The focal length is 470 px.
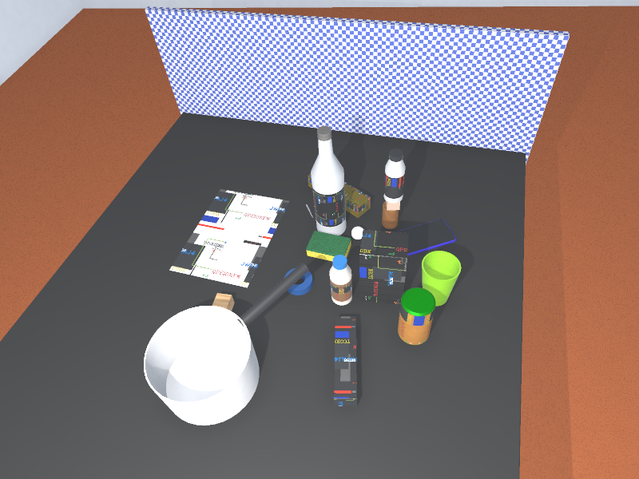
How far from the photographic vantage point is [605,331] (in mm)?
1774

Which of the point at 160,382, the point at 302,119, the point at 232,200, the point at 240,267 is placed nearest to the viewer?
the point at 160,382

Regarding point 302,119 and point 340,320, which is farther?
point 302,119

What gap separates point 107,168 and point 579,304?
8.018 feet

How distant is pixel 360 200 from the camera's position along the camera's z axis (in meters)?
1.21

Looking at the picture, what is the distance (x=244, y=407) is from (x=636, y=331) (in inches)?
62.47

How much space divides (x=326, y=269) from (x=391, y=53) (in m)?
0.60

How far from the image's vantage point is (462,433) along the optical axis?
2.808ft

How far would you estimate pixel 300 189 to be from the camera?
131.0 cm

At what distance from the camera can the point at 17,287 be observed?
211.6 cm

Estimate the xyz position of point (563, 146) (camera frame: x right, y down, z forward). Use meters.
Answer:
(1.290, -0.492, 2.479)

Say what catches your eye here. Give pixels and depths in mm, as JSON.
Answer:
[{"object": "phone", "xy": [428, 236], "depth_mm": 1155}, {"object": "bottle", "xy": [340, 281], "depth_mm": 983}, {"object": "cylinder", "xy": [389, 217], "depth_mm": 1159}, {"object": "cup", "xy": [442, 271], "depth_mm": 1028}]

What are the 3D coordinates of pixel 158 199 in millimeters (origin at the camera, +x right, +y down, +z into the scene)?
(-455, -114, 1326)

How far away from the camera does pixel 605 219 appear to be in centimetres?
213.1

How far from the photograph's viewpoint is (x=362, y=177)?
1.32 m

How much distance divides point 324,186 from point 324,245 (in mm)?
156

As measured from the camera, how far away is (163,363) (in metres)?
0.95

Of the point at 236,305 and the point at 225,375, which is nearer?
the point at 225,375
